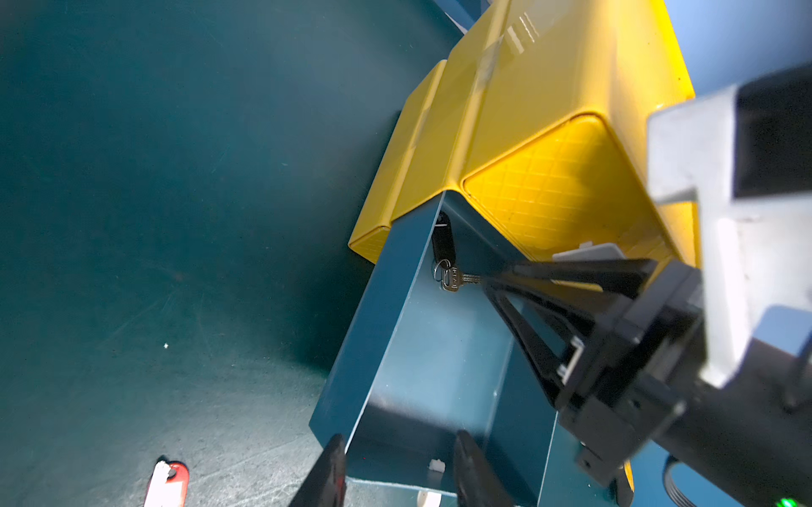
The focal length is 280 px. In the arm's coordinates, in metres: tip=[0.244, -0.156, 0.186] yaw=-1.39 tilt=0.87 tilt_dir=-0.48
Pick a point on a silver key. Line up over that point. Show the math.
Silver key: pixel (455, 279)
Spot straight below the gripper: (277, 366)
Gap right in the picture ≈ 0.117 m
Gap up in the picture ≈ 0.067 m
Picture right, in the arm's axes = (cos(yaw), sin(yaw)) = (cos(-1.39), sin(-1.39)) = (0.180, -0.984)
Picture up, in the arm's axes = (-sin(yaw), cos(yaw)) = (0.984, 0.180)
Move = gap right × picture right + gap up × picture up = 0.117 × (0.180, -0.984) + 0.067 × (0.984, 0.180) = (0.087, -0.103) m
Goal = tip + move = (0.244, -0.156) + (0.087, -0.103) = (0.331, -0.259) m
Distance to move = √(0.087² + (-0.103)²) = 0.135 m
Already lined up (within 0.02 m)? 0.135 ≥ 0.02, so no
